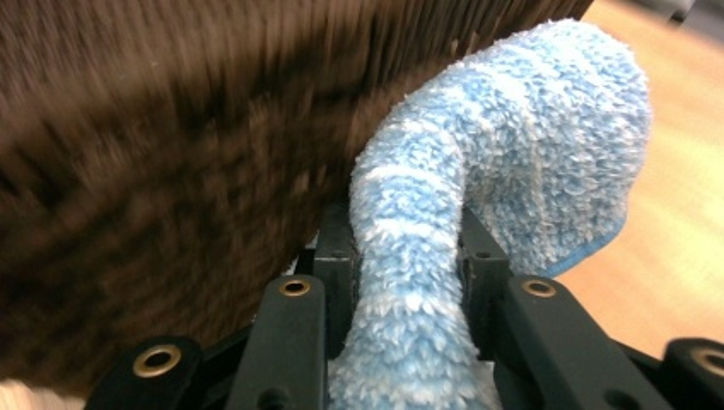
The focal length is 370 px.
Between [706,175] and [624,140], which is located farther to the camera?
[706,175]

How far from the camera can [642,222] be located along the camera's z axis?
0.655 feet

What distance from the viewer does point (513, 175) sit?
10.0cm

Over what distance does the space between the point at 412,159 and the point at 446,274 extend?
0.026 metres

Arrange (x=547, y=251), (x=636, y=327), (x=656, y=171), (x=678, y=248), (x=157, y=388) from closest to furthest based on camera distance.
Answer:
(x=157, y=388)
(x=547, y=251)
(x=636, y=327)
(x=678, y=248)
(x=656, y=171)

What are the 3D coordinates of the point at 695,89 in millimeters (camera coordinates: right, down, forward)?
(245, -84, 270)

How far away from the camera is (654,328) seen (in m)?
0.168

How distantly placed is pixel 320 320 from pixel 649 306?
0.183 m

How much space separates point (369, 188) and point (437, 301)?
2.9 cm

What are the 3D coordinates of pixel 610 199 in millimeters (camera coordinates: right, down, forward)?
(77, -2, 115)

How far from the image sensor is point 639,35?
30.6cm

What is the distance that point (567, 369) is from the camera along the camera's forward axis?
0.051 m

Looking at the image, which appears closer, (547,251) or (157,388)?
(157,388)

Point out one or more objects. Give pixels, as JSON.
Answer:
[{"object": "basket wall", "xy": [154, 154]}]

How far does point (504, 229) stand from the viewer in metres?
0.116

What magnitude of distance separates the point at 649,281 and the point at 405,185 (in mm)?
171

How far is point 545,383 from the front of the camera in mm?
54

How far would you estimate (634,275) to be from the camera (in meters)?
0.182
